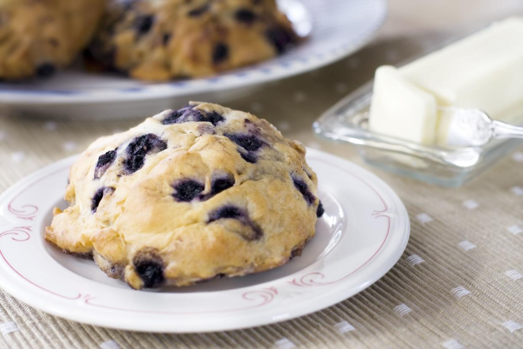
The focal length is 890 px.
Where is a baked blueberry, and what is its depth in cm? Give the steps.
Location: (239, 217)
Opposite edges: (216, 209), (262, 234)
Apparent span = sqrt((262 - 216)^2 + (234 - 209)^2) = 52 px
Real span: about 1.8 cm
Depth = focal length * real span / apparent span = 890 * 1.8 / 52 = 30.8 cm
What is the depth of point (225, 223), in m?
0.301
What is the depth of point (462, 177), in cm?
40.0
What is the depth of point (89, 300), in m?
0.288
